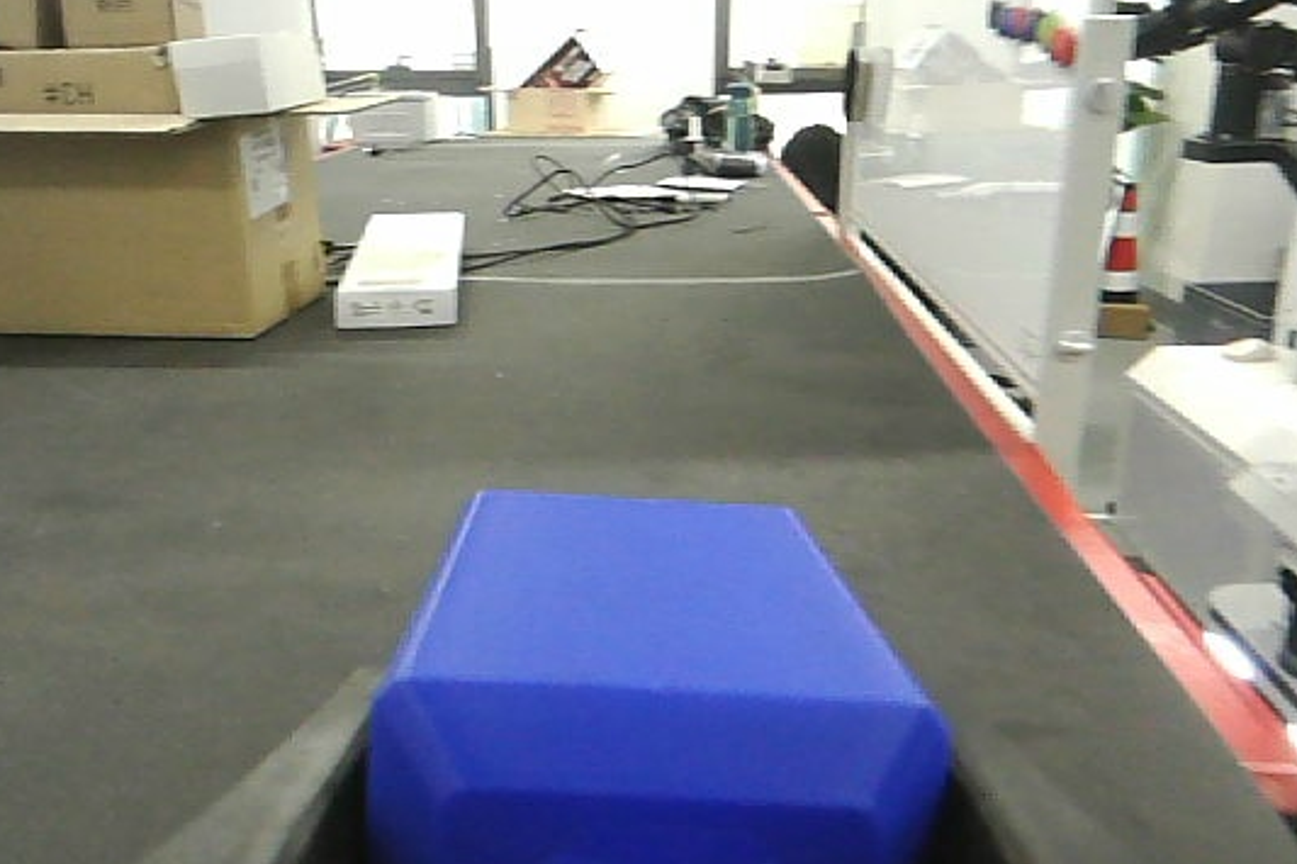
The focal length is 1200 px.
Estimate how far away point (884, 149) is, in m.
1.818
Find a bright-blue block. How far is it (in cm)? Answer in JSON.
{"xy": [646, 711], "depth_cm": 9.3}
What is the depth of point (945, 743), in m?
0.101
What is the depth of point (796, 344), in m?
1.327
